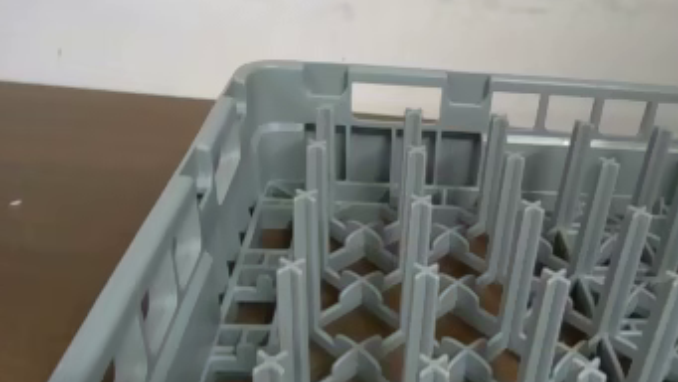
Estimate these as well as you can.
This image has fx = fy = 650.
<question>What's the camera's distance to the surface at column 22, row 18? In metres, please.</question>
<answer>0.641</answer>
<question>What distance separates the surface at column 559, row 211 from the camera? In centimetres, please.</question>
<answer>42.4</answer>
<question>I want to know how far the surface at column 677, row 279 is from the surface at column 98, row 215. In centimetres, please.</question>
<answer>36.9</answer>
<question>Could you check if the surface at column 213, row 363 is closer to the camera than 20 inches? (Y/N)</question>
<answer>Y</answer>
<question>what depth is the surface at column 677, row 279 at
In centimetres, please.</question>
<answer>26.1</answer>
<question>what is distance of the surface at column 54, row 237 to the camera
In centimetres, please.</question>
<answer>44.5</answer>
